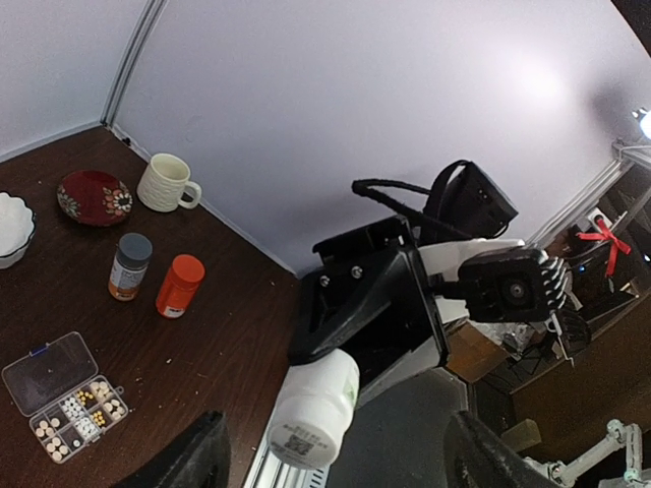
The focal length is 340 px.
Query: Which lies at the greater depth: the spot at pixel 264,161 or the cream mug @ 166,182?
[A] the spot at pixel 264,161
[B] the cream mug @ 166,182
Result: A
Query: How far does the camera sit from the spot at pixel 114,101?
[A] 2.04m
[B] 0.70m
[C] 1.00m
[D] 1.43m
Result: B
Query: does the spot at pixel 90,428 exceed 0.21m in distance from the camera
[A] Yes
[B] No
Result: A
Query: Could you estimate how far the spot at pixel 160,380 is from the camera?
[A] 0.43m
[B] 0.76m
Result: A
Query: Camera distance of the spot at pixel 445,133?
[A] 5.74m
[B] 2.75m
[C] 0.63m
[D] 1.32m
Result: C
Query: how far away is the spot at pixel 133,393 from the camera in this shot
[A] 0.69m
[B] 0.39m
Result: B
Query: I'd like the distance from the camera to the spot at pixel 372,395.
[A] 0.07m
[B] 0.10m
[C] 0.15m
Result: C
